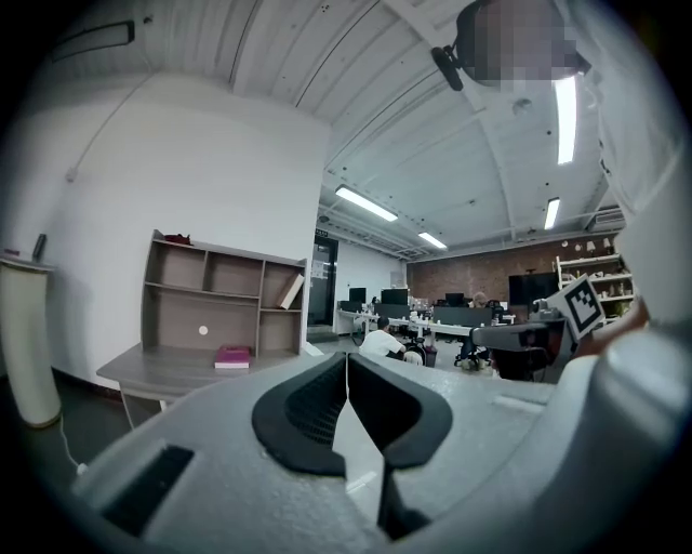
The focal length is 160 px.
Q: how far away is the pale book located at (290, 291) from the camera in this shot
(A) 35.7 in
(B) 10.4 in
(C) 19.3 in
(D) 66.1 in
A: A
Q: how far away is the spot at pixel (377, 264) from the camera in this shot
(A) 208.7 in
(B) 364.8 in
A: A
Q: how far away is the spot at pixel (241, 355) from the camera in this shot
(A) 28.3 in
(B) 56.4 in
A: A
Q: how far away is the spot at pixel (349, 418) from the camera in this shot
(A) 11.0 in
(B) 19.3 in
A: B
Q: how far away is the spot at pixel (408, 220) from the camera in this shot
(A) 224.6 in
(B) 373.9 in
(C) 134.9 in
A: C
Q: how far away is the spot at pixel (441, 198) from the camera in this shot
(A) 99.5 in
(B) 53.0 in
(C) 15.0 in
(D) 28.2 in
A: A
